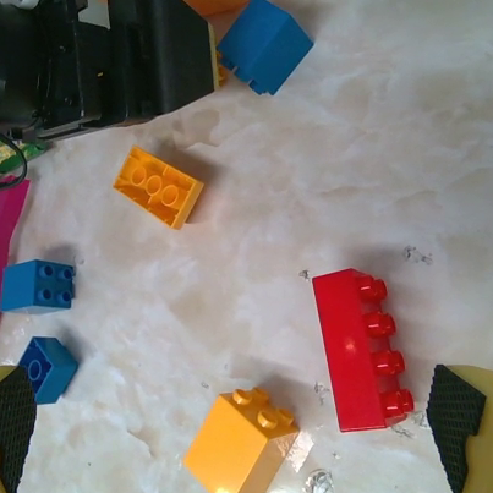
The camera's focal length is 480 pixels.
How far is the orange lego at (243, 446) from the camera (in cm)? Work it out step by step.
Actual size: about 4.1 cm
Edge pixels: (203, 423), (279, 467)
Size in pixels = sqrt((279 - 203)^2 + (467 - 423)^2) = 88 px
Depth = focal length * actual size / size in pixels = 480 * 4.1 / 88 = 22.4 cm
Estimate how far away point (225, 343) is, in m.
0.266
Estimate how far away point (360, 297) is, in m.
0.202
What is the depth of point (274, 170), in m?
0.275
